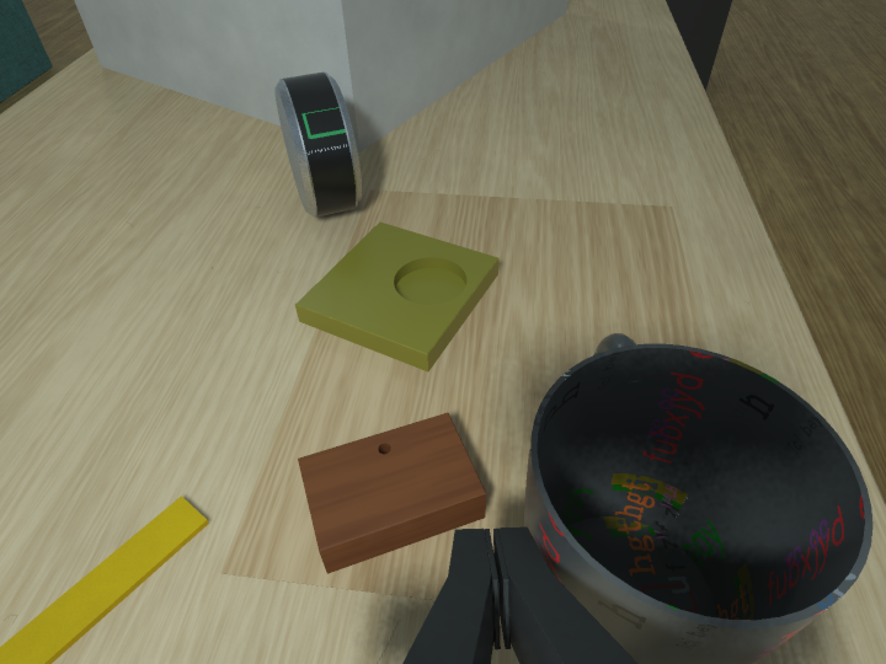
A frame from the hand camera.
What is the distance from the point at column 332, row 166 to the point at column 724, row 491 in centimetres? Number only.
26.5
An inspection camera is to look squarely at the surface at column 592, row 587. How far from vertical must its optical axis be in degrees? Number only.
89
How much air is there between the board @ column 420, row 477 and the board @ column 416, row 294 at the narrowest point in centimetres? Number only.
4.1
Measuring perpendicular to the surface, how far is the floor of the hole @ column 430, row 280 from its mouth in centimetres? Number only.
0.8
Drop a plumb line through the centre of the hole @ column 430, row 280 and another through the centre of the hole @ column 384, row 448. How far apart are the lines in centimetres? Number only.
11.7
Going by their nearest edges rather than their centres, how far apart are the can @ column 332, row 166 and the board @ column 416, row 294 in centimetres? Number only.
2.0
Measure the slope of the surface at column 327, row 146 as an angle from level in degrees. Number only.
64
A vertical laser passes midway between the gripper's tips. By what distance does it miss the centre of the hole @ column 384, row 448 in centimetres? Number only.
7.9
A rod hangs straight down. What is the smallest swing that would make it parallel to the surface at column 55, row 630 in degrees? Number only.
90
